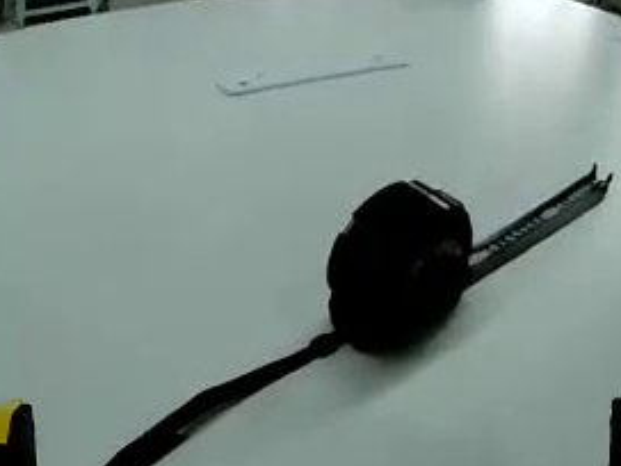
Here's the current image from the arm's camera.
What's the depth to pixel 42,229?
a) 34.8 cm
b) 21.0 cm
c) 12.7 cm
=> a)
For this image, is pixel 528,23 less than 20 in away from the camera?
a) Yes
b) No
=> b)
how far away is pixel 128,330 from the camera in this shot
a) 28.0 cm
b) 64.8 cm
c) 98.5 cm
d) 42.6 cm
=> a)
